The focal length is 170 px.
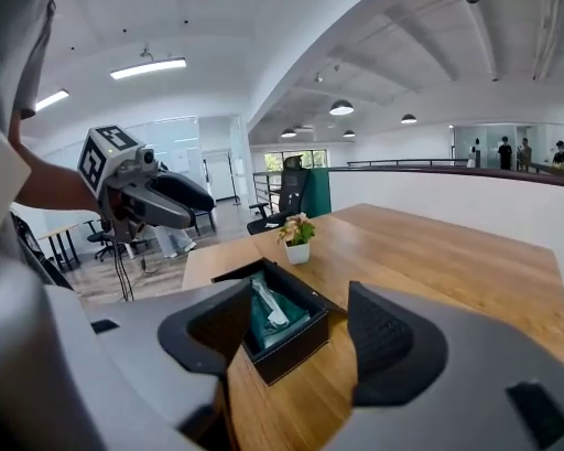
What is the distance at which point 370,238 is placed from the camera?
1.893ft

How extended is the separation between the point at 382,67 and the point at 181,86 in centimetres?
499.5

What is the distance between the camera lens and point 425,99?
310.1 cm

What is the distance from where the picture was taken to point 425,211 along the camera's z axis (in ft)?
2.091

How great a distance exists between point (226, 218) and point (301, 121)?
14.127 feet

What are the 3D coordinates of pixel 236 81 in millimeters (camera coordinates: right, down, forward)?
(-1144, -3184, 2891)

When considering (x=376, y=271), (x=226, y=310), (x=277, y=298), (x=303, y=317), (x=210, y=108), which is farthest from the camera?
(x=210, y=108)

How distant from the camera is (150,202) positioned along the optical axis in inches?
6.76

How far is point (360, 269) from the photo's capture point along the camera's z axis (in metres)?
0.434

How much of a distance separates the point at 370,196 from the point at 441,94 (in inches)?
223.33

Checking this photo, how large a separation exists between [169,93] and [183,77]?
0.451m

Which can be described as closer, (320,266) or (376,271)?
(376,271)

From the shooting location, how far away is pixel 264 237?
2.403 ft

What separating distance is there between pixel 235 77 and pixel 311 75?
195.9 centimetres

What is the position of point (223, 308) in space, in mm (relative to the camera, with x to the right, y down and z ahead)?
(-33, 46, 88)

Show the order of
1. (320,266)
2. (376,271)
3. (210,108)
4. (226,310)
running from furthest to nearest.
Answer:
(210,108), (320,266), (376,271), (226,310)

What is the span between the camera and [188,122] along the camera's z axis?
2948 mm

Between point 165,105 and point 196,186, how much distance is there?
4036 mm

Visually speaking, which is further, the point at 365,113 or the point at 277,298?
the point at 365,113

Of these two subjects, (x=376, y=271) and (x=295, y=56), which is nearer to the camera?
(x=376, y=271)

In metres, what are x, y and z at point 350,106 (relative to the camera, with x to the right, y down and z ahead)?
(1.425, -2.512, 2.772)

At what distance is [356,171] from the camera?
101.4 centimetres

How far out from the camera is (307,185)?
1.667 metres
